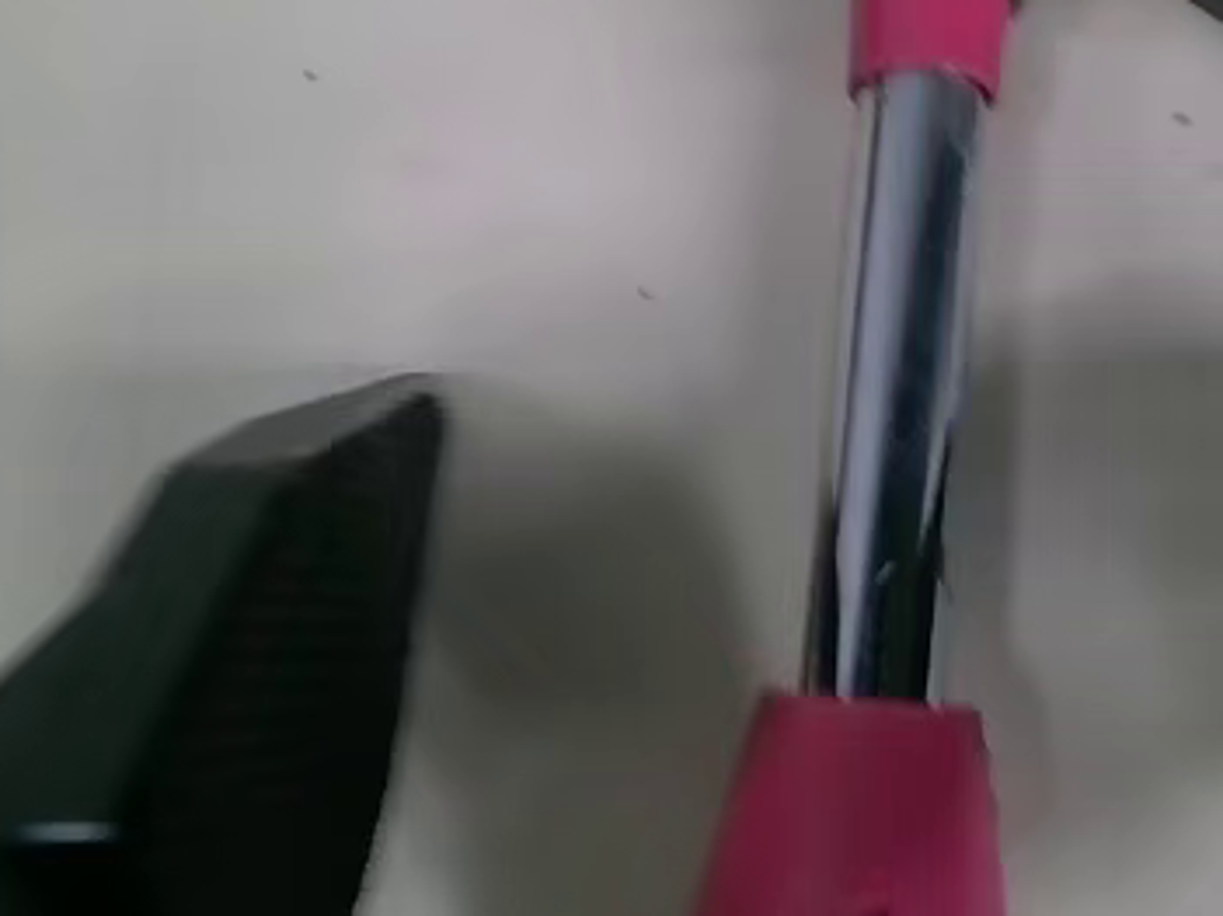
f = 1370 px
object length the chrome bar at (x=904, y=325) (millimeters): 44
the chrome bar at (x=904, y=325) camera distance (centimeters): 9
